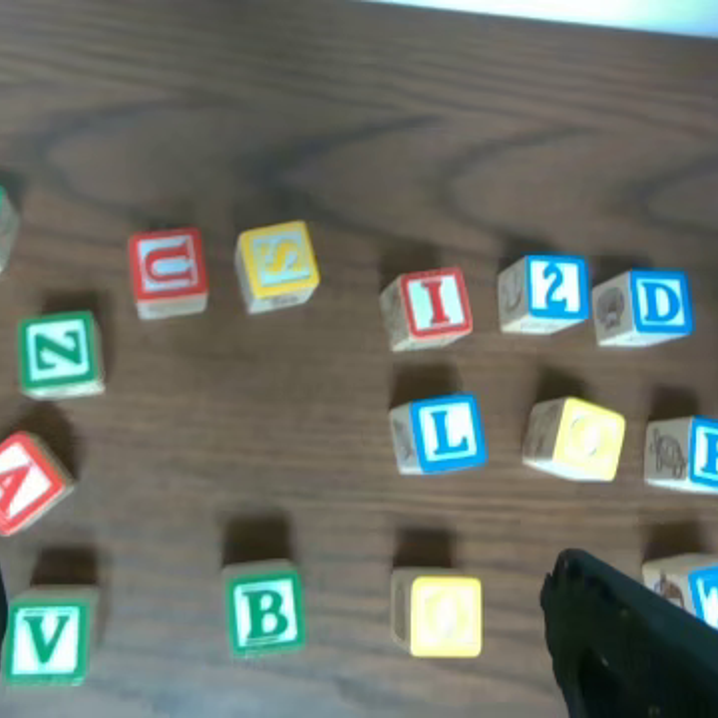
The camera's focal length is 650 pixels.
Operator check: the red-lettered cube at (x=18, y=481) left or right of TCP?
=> I'm going with left.
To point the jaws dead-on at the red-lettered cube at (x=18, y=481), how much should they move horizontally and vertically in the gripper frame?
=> Move the gripper 9.7 centimetres to the left and 8.1 centimetres down.
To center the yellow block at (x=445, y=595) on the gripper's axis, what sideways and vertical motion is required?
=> To center the yellow block at (x=445, y=595) on the tool axis, the gripper moves 7.2 centimetres to the right and 13.0 centimetres down.
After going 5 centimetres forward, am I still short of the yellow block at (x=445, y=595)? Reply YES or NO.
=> YES.
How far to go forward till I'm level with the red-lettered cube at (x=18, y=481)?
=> 13.3 centimetres ahead.
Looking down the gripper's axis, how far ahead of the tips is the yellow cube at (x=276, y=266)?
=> 19.8 centimetres ahead.
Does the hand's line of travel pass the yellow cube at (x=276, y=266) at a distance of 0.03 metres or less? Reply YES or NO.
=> YES.
